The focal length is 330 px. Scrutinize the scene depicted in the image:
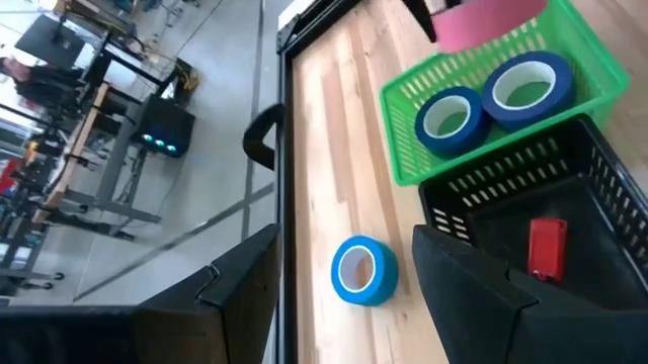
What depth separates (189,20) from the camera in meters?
4.43

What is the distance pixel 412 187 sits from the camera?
1.044 feet

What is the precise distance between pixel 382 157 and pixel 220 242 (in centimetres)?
194.1

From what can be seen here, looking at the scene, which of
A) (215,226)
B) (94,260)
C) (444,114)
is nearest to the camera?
(444,114)

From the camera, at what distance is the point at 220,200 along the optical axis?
231.1 centimetres

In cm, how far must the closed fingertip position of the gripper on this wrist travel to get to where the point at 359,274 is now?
22.4

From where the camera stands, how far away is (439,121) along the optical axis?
0.32 m

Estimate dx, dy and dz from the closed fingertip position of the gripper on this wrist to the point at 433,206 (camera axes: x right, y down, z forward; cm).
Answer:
(7.0, -0.3, 13.6)

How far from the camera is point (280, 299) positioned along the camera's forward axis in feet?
1.17

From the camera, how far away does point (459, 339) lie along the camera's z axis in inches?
3.08

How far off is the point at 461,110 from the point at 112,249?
3.98 metres

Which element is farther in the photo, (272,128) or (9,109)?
(9,109)

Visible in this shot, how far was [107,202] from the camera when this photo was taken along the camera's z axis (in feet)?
9.30

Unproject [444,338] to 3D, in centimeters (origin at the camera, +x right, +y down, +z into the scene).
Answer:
(3.1, 4.0, 8.6)

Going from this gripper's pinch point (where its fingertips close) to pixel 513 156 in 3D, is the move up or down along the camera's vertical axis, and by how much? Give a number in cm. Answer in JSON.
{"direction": "up", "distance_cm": 3.9}

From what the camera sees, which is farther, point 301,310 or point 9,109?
point 9,109

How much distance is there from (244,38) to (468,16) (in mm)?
3462

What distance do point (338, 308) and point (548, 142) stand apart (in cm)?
23.0

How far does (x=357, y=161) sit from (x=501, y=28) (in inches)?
8.79

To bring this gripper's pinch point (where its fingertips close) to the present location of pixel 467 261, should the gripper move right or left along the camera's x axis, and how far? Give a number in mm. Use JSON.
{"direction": "right", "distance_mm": 22}

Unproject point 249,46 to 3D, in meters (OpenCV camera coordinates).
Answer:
(-0.721, -1.305, 3.060)

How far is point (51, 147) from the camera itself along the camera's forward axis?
2991 millimetres

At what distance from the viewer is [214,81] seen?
131.14 inches

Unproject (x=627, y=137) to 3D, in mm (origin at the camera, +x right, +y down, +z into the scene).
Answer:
(202, -32, 217)

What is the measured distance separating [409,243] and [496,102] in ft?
0.46

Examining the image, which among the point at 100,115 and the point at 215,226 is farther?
the point at 100,115

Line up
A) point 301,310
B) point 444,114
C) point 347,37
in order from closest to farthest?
point 444,114
point 301,310
point 347,37
